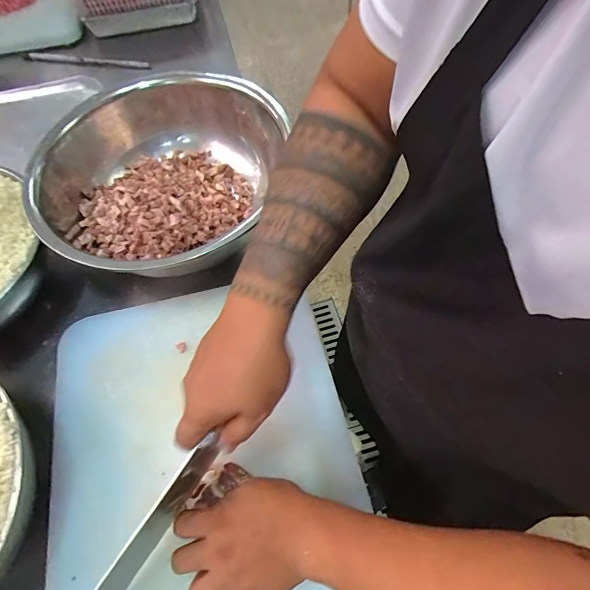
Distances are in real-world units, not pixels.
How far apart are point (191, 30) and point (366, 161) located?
92.5 centimetres

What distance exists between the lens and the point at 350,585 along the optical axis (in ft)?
0.937

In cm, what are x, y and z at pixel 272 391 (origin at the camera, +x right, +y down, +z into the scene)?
(-1.8, 7.9, 29.7)

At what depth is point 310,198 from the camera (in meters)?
0.313

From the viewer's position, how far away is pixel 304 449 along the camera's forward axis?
1.436ft

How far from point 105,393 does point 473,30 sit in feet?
1.635

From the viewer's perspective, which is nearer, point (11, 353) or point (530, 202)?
point (530, 202)

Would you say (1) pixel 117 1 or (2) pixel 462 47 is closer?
(2) pixel 462 47

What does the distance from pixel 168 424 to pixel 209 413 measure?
0.615ft

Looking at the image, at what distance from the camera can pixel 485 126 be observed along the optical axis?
174mm

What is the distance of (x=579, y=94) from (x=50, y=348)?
0.630m

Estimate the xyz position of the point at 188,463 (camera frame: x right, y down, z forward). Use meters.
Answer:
(-0.091, 0.144, 0.313)

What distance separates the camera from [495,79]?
0.167 meters

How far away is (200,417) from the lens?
29.1cm

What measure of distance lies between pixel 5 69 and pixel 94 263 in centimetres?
99.9

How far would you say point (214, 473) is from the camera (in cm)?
41.1

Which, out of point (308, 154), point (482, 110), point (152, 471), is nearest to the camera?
point (482, 110)

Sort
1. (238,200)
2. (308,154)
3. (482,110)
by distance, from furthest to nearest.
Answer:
(238,200)
(308,154)
(482,110)

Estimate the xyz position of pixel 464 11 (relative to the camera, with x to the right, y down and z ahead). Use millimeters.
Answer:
(81, -135, 174)

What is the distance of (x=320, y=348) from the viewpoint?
46.9 cm

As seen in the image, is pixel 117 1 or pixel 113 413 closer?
pixel 113 413

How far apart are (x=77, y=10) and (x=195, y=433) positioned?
106.9 cm

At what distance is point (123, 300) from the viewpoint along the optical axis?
1.867ft
